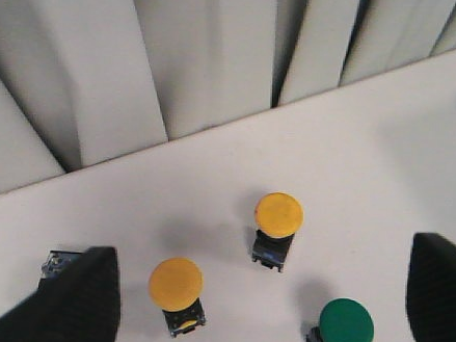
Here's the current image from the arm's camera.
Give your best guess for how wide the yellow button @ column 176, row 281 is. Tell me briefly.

3.7 centimetres, roughly.

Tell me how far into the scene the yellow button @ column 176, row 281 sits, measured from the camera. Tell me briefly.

That's 36.5 centimetres.

